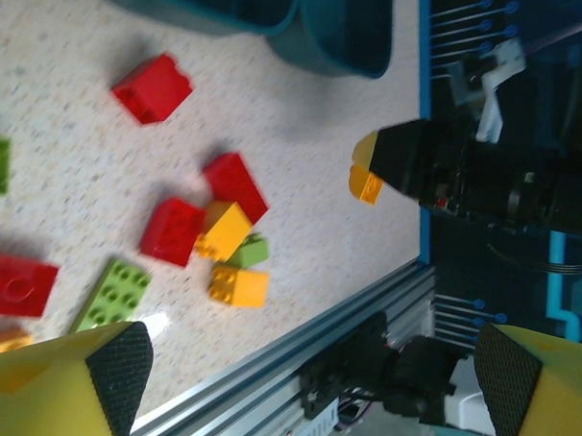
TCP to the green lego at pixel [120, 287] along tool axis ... 137 mm
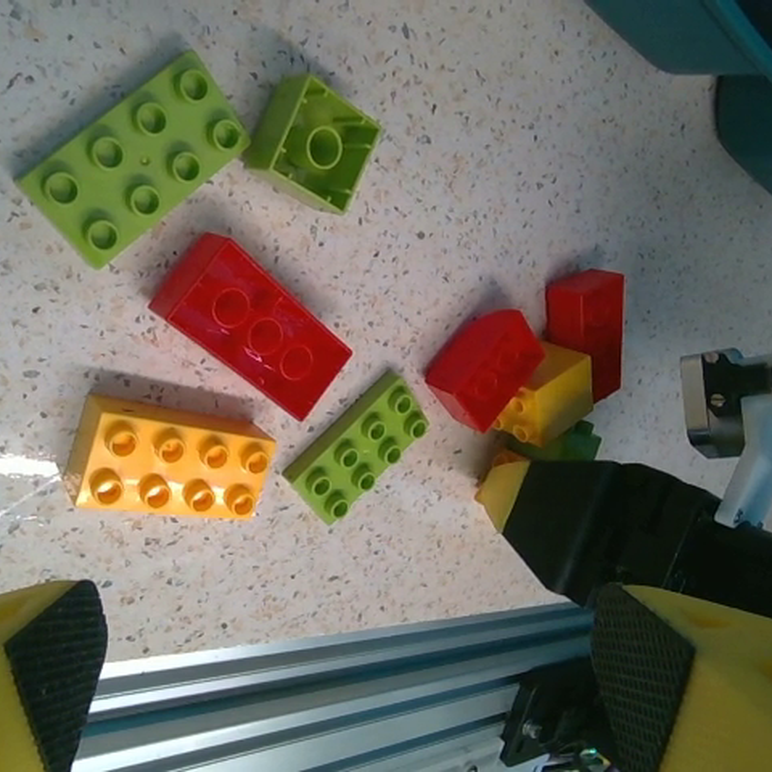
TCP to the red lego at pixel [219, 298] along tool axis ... 117 mm
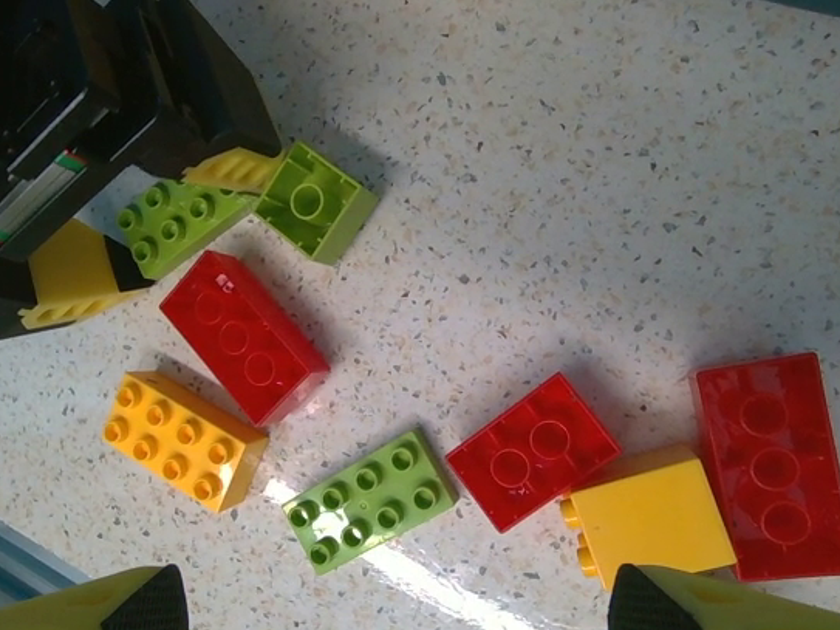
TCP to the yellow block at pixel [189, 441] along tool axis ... 132 mm
